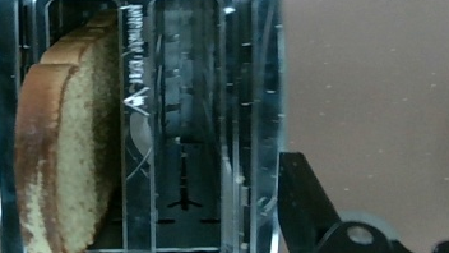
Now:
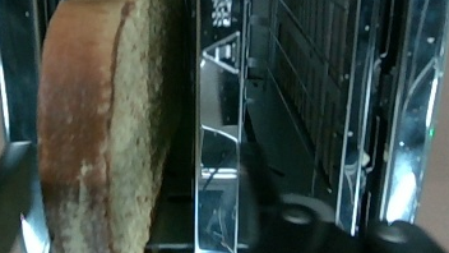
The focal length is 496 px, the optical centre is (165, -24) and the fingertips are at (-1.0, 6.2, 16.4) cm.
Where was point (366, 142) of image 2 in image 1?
[240, 166]
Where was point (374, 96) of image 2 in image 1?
[241, 133]
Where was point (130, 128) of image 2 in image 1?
[74, 148]
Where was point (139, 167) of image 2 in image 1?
[83, 181]
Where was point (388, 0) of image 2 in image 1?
[243, 67]
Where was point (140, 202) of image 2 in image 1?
[84, 207]
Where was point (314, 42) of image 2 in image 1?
[206, 100]
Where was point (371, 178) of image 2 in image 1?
[247, 194]
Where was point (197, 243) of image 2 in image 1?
[126, 246]
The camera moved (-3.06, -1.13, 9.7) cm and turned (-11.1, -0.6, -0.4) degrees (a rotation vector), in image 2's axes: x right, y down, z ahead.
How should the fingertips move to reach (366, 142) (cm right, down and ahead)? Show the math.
Match in image 1: (240, 166)
Lens distortion: small
With the camera's turn undone = (240, 166) rotated by (11.1, 0.6, 0.4) degrees = (240, 63)
Shift in x = 240 - 366 = -126 px
Pixels from centre = 240 - 165 = 75 px
Depth = (focal length · move right - pixels from centre · move ahead) / shift = (496 · (-3.06) - 75 · 9.7) / (-126) = (-1517.76 - 727.5) / (-126) = -2245.26 / (-126) = 17.8 cm
Right of the camera = (x - centre x) · depth / focal length = (366 - 165) · 17.8 / 496 = 7.2 cm
Down from the camera = (y - centre y) · depth / focal length = (142 - (-24)) · 17.8 / 496 = 6.0 cm
From the fingertips = (right, down, depth) - fingertips = (7.2, 6.0, 17.8) - (-1.0, 6.2, 16.4) = (8.2, -0.2, 1.4) cm
Is that point where the fingertips would close? no
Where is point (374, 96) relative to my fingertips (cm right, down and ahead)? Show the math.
Match in image 1: (241, 133)
Lens distortion: small
With the camera's turn undone = (241, 133) rotated by (11.1, 0.6, 0.4) degrees = (242, 33)
Shift in x = 242 - 374 = -132 px
Pixels from centre = 242 - 165 = 77 px
Depth = (focal length · move right - pixels from centre · move ahead) / shift = (496 · (-3.06) - 77 · 9.7) / (-132) = (-1517.76 - 746.9) / (-132) = -2264.66 / (-132) = 17.2 cm
Right of the camera = (x - centre x) · depth / focal length = (374 - 165) · 17.2 / 496 = 7.2 cm
Down from the camera = (y - centre y) · depth / focal length = (96 - (-24)) · 17.2 / 496 = 4.2 cm
From the fingertips = (right, down, depth) - fingertips = (7.2, 4.2, 17.2) - (-1.0, 6.2, 16.4) = (8.2, -2.0, 0.8) cm
Is that point where the fingertips would close? no
